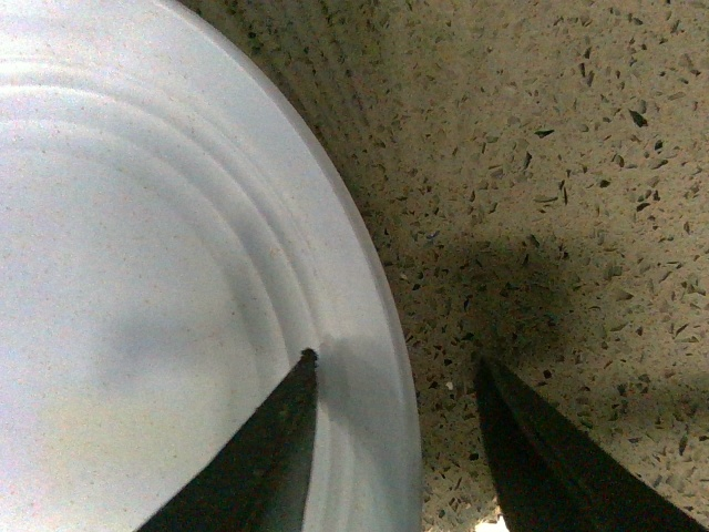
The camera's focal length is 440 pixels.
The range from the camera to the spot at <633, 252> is 9.9 centimetres.
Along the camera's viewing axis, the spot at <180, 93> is 10.4 centimetres out.
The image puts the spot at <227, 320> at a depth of 11.0 centimetres.
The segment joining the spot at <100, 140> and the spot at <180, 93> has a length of 2.8 centimetres.
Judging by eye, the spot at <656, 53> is 9.8 centimetres from the camera.
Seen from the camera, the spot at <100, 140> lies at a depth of 11.4 centimetres.
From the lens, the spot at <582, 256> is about 10.0 centimetres away.
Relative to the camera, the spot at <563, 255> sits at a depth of 10.1 centimetres.
